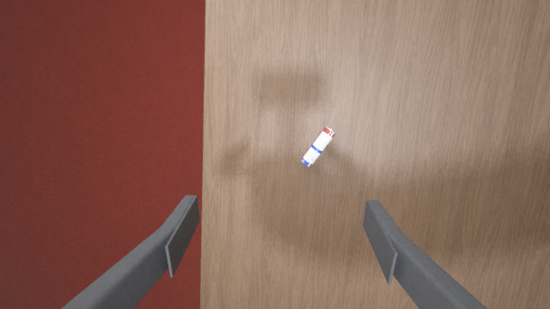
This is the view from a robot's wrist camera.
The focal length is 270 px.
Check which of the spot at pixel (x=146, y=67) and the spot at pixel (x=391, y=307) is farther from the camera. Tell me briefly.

The spot at pixel (x=146, y=67), I'd say.

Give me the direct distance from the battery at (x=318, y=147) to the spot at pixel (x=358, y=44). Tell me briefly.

Around 15.9 centimetres, point to point.

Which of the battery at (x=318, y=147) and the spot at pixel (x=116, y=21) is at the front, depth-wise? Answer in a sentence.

The battery at (x=318, y=147) is in front.

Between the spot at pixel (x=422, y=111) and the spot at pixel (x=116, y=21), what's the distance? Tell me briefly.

Roughly 133.9 centimetres in a straight line.

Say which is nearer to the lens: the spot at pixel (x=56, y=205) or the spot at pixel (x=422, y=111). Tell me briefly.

The spot at pixel (x=422, y=111), it seems.

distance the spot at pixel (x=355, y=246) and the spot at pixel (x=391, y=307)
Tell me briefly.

Estimated: 12.0 centimetres.

